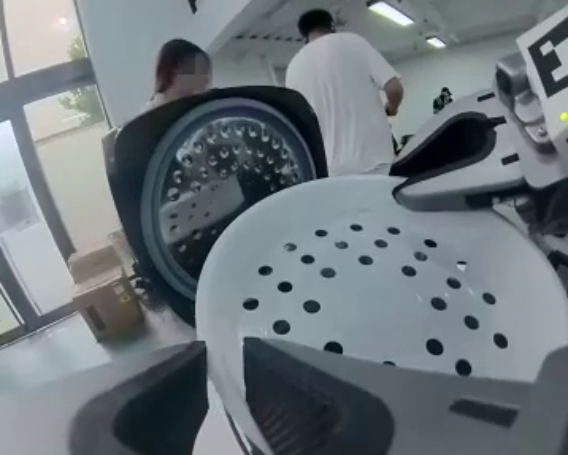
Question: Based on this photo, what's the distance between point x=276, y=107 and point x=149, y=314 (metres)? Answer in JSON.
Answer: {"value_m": 2.22}

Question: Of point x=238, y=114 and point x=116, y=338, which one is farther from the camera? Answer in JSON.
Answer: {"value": "point x=116, y=338"}

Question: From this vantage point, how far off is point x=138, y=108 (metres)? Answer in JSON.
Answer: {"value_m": 2.06}

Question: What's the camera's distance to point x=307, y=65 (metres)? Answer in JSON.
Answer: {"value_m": 1.08}

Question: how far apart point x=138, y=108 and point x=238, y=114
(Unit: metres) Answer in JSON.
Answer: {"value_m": 2.61}

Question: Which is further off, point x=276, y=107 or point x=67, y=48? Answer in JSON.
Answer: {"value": "point x=67, y=48"}

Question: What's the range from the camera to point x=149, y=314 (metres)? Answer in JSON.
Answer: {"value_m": 1.87}

